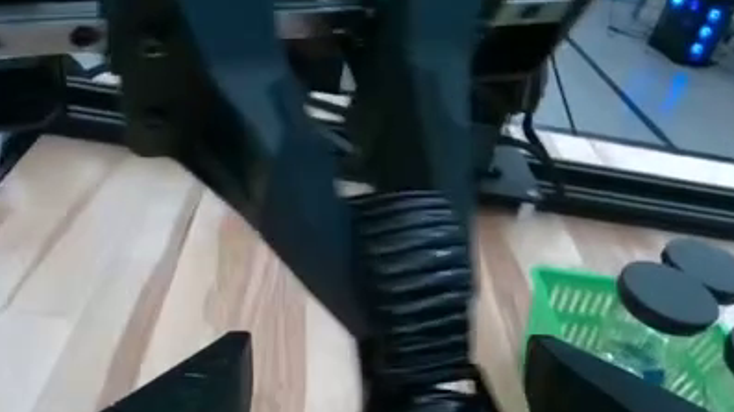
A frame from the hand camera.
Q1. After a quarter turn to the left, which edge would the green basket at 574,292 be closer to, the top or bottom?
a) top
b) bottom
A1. a)

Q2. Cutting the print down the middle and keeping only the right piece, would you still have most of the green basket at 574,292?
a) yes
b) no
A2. a)

